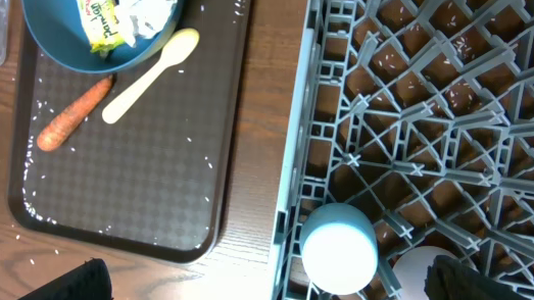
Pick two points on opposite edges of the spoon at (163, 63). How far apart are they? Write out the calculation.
Real size: about 15.9 cm
Edge pixels: (108, 123), (195, 29)
Size in the image = sqrt((195 - 108)^2 + (123 - 29)^2) = 128 px
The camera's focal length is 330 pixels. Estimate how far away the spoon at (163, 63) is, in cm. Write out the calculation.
Distance = focal length * real size / size in the image = 330 * 15.9 / 128 = 41.0 cm
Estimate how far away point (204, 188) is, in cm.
40.5
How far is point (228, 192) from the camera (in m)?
0.402
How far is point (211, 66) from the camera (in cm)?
39.7
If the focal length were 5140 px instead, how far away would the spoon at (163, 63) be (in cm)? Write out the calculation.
Distance = focal length * real size / size in the image = 5140 * 15.9 / 128 = 638.5 cm
